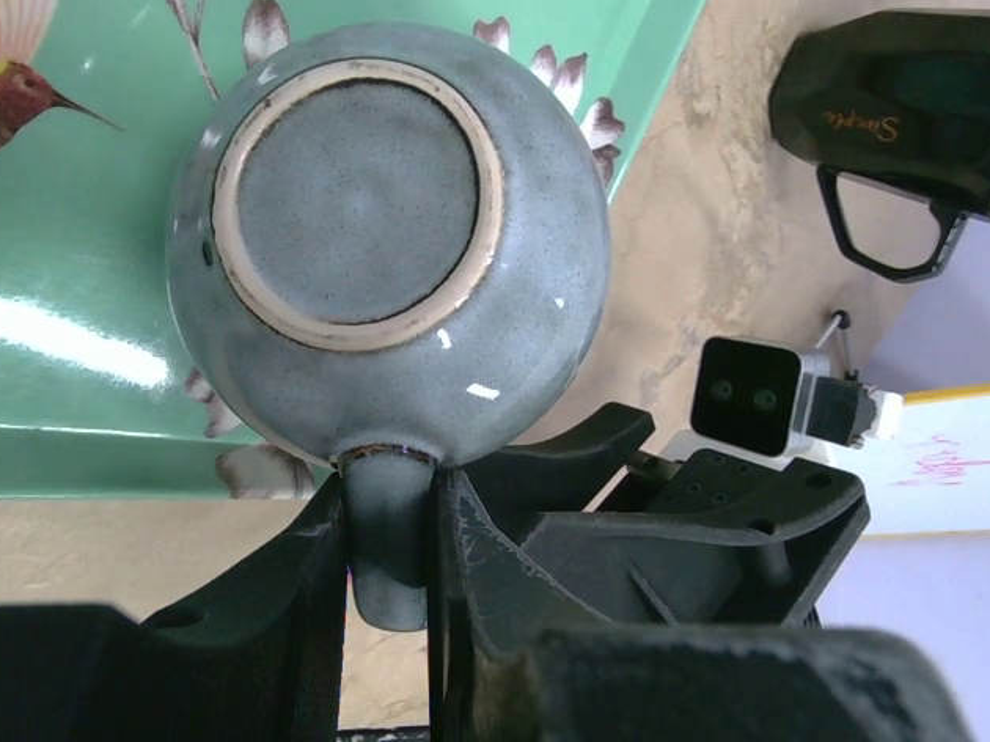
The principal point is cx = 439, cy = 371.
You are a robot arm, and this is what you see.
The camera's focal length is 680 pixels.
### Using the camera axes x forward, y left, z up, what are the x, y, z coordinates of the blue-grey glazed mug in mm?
[111, 8, 22]

